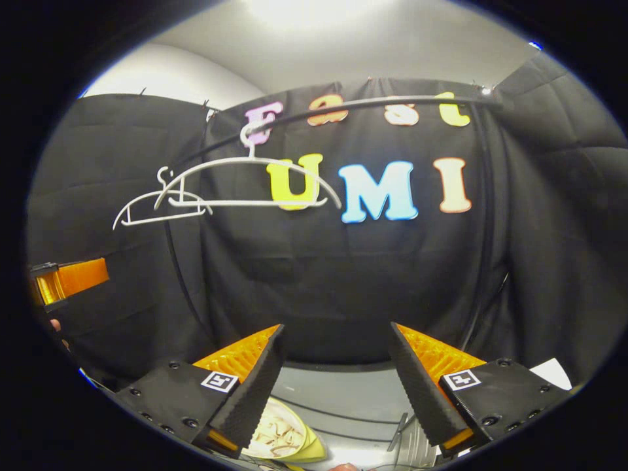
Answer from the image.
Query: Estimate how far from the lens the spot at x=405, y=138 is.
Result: About 77.2 cm.
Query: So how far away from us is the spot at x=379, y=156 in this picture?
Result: About 80.8 cm.
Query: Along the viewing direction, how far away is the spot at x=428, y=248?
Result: About 83.4 cm.
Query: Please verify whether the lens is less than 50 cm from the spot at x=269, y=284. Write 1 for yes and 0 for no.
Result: 0
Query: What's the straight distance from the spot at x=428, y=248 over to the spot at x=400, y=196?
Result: About 29.9 cm.
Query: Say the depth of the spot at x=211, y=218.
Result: About 103.2 cm.
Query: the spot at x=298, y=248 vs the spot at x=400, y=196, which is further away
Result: The spot at x=298, y=248.
